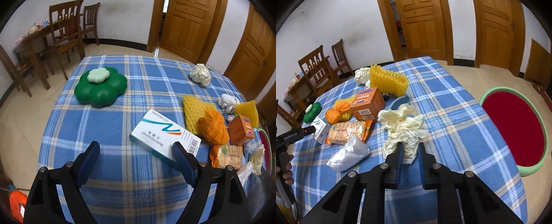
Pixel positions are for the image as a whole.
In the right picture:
Prompt: Of the two, the blue plaid table @ 448,110 and the spot at 462,66, which is closest to the camera?
Response: blue plaid table @ 448,110

Prompt: Which is further into the scene, the crumpled cream gloves @ 403,124 or the spot at 451,49?
Response: spot at 451,49

Prompt: Let me know the depth of the spot at 378,44. In meters, please.
Response: 1.42

Prompt: Measure the straight-line distance from the crumpled cream gloves @ 403,124 to the spot at 451,49. In meters, please.
Response: 1.64

